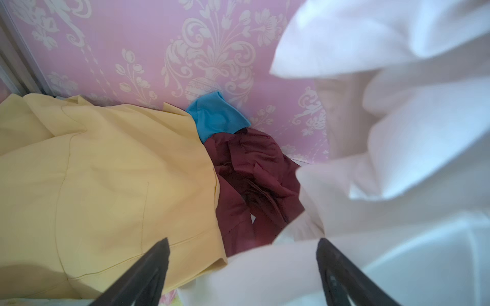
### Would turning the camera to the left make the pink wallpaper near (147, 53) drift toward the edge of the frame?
no

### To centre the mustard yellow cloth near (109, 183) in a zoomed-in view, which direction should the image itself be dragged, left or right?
right

